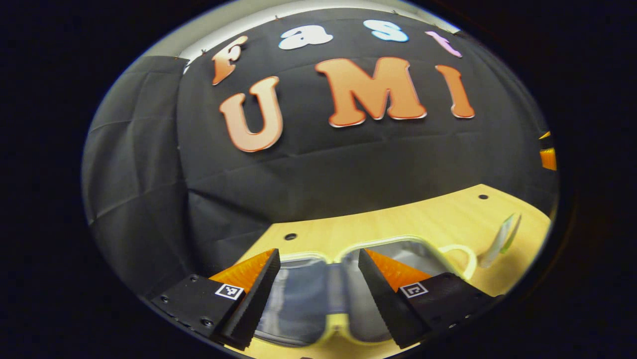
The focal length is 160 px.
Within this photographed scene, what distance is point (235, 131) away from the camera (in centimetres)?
59.5

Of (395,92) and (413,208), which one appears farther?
(413,208)

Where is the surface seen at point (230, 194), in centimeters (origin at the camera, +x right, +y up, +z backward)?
(-44.1, -6.7, -71.1)

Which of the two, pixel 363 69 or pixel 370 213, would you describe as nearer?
pixel 363 69

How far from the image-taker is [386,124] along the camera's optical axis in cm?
51.0

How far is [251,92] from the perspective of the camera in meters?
0.52

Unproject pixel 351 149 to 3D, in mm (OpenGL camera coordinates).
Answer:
(125, 140, -571)

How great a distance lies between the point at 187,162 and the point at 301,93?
770mm

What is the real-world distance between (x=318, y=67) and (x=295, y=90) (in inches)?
5.41

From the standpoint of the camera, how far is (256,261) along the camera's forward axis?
11.3 centimetres

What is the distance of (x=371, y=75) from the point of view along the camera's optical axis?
427mm

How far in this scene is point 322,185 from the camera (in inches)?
25.78

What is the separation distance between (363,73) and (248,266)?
65.2cm

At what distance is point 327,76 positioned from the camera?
453mm

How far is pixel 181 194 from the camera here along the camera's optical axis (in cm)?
64.1

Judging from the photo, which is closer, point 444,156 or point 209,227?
point 444,156

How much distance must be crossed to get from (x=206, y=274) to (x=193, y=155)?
0.77 meters

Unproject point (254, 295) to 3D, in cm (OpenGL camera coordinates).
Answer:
(-3.7, -7.5, -6.5)

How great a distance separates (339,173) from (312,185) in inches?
4.92

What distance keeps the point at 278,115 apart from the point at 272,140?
4.39 inches

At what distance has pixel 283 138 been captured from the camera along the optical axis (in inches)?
23.27
